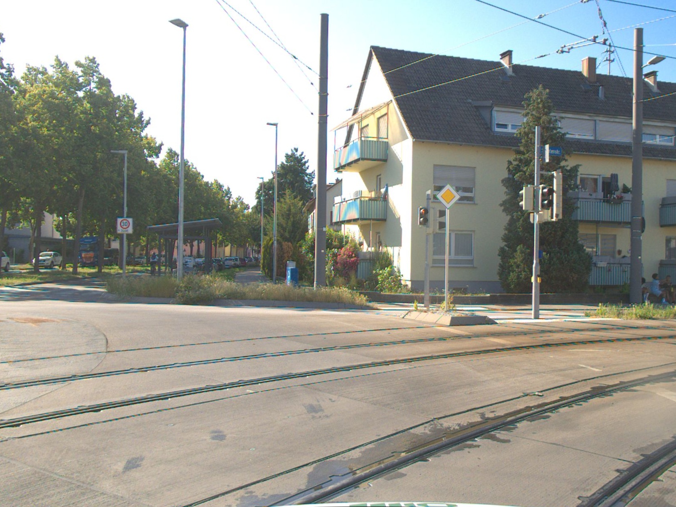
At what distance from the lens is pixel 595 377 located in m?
8.56

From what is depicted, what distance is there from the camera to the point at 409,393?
7.36 m

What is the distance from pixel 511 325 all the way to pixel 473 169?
56.8ft

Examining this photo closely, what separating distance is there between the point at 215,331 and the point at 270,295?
342 inches

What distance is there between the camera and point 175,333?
1182cm

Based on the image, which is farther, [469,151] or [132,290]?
[469,151]

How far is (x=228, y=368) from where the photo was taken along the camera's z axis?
8646 millimetres

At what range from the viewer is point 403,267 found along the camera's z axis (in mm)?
30868

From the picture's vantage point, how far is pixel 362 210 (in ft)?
107

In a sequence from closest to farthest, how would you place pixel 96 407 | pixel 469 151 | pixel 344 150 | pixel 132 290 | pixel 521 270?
pixel 96 407, pixel 132 290, pixel 521 270, pixel 469 151, pixel 344 150

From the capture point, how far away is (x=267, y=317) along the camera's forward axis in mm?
15066

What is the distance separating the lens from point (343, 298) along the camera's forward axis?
20959 mm

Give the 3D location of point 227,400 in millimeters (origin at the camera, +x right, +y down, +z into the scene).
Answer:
(-1122, 1418, 6981)

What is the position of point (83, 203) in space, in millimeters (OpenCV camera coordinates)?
(-16196, -3047, 44207)

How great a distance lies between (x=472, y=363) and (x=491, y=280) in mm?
22028

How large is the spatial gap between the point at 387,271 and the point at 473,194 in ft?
21.7

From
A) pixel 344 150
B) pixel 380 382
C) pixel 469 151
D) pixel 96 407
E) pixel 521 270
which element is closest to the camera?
pixel 96 407

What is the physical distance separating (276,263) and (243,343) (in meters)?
27.7

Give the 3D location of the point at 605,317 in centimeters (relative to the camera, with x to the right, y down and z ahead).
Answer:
(671, 153, 1688)

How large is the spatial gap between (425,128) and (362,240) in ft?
19.6

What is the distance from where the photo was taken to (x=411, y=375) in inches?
332

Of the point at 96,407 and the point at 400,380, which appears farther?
the point at 400,380

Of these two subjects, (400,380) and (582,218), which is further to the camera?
(582,218)
